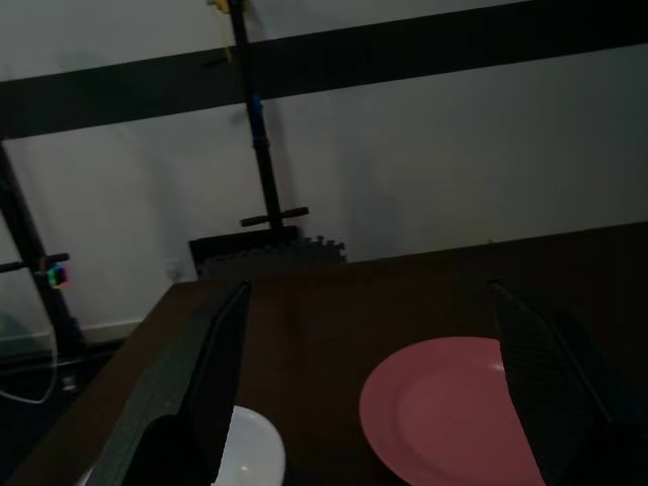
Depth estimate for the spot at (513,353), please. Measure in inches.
Around 3.7 in.
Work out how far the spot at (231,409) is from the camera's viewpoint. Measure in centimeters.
Around 9.0 cm.
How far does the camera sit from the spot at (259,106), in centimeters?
Around 129.4 cm.
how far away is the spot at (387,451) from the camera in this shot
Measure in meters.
Around 0.314 m.
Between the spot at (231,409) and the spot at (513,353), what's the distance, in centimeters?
Around 6.5 cm.
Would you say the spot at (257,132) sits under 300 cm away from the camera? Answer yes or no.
Yes.
